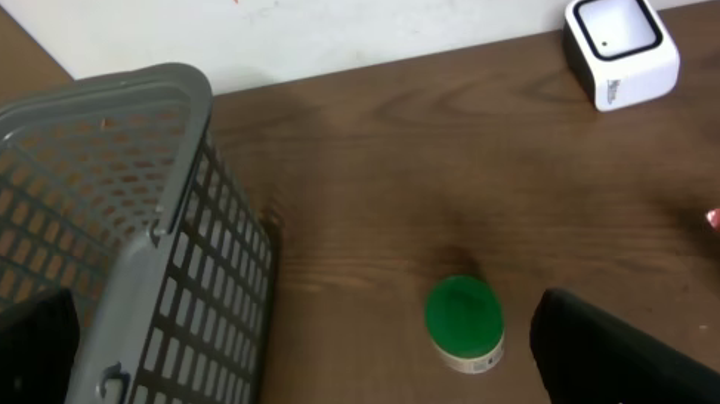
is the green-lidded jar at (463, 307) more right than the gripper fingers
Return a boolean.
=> True
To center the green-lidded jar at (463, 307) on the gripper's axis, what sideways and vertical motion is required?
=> Aligning the claw with the green-lidded jar at (463, 307) in the tool frame takes 0.142 meters to the right and 0.238 meters down.
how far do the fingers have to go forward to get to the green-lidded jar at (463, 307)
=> For the fingertips to be even with the green-lidded jar at (463, 307), the arm must advance 0.241 meters.
